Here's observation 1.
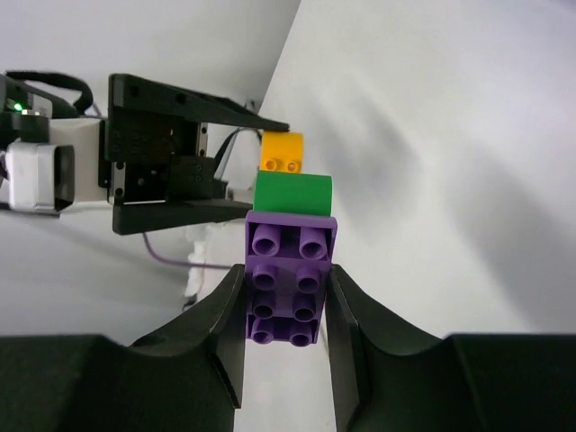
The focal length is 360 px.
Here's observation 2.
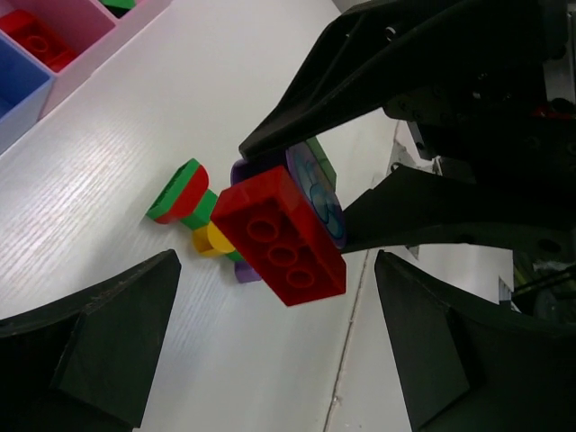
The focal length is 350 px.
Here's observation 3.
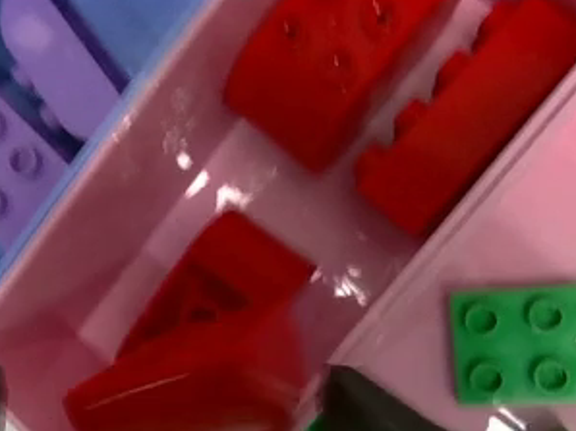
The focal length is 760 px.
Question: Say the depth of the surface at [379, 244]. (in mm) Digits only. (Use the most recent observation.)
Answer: 229

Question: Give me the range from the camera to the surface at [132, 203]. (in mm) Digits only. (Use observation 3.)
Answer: 208

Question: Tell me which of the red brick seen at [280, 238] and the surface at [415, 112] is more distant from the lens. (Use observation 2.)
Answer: surface at [415, 112]

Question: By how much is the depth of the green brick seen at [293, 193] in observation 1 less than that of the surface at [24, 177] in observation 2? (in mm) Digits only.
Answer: 132

